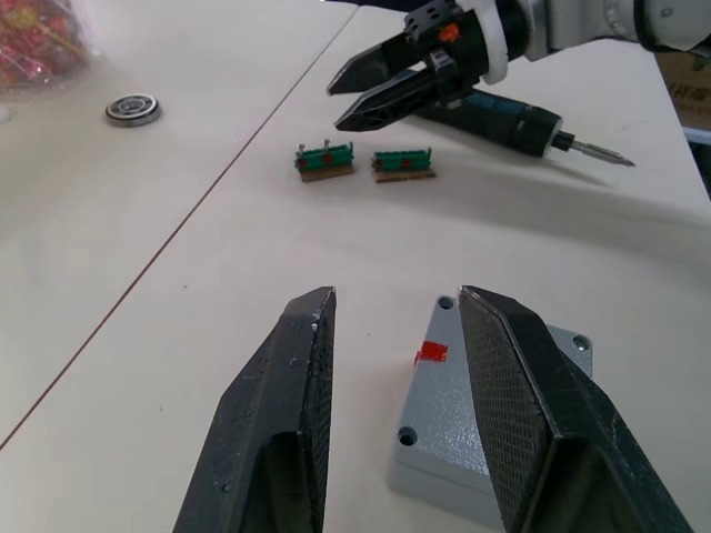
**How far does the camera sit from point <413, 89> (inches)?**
about 11.6 inches

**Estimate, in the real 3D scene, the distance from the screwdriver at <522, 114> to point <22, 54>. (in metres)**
about 0.460 metres

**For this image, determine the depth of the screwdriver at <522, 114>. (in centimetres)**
about 36.5 centimetres

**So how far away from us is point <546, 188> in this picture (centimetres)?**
about 35.8 centimetres

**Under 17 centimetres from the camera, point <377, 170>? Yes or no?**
no

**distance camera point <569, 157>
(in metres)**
about 0.390 metres

